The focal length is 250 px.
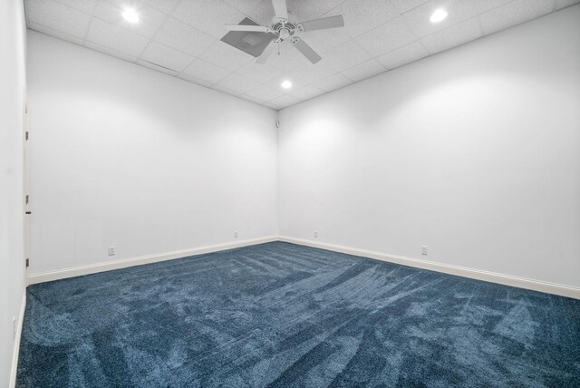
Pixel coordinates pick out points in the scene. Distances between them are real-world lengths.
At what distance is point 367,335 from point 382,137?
3.36 m

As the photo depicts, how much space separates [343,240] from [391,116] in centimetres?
243

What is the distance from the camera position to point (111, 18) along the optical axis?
306 centimetres

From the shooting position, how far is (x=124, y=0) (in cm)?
277

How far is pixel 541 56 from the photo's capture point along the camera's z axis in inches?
119

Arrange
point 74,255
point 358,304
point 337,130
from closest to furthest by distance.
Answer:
point 358,304 < point 74,255 < point 337,130

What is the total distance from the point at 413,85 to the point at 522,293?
125 inches

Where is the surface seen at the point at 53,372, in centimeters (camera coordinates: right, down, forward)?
(-150, 113, 162)

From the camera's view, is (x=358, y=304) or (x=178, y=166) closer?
(x=358, y=304)

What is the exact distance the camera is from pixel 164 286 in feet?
10.4

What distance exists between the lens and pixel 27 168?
9.57 ft

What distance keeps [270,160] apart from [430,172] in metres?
3.51

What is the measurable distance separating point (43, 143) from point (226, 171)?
2.76 m

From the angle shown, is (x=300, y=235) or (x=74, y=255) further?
(x=300, y=235)

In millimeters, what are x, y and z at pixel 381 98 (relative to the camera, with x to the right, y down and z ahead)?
(1615, -1679, 4477)

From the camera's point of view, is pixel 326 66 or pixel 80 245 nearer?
pixel 80 245

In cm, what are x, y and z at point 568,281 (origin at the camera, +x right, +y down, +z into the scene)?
(312, 98, 285)

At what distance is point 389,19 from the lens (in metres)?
3.07

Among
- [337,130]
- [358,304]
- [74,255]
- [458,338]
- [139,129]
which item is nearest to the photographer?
[458,338]

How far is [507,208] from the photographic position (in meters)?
3.24

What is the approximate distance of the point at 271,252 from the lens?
4961 mm

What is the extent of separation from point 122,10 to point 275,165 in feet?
13.0

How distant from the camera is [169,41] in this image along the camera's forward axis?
11.5 ft
